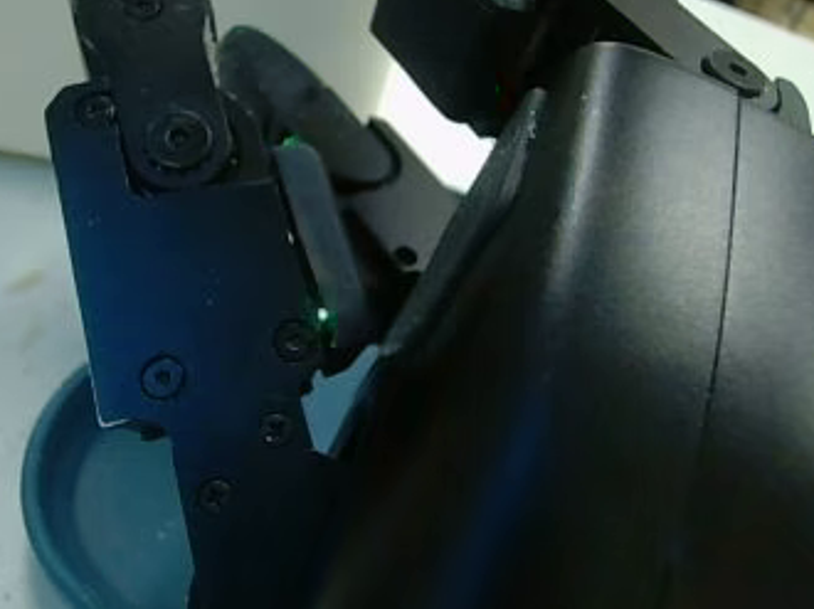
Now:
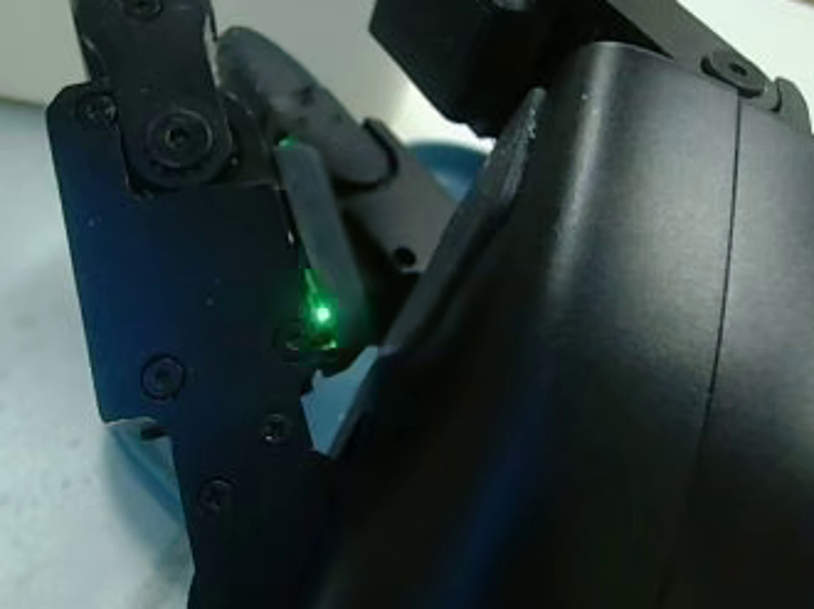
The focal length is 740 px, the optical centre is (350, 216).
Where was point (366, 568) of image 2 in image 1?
on the gripper
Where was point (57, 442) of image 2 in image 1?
out of view
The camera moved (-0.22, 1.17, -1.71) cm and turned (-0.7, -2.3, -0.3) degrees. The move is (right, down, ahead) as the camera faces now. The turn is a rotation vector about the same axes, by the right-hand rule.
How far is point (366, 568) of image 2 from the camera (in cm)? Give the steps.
Same point in image 1: it moves with the camera, so can't triangulate
Depth by eye ≈ 6.1 cm
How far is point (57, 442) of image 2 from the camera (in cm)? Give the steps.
Same point in image 1: out of view, so can't triangulate
Depth by eye ≈ 15.8 cm
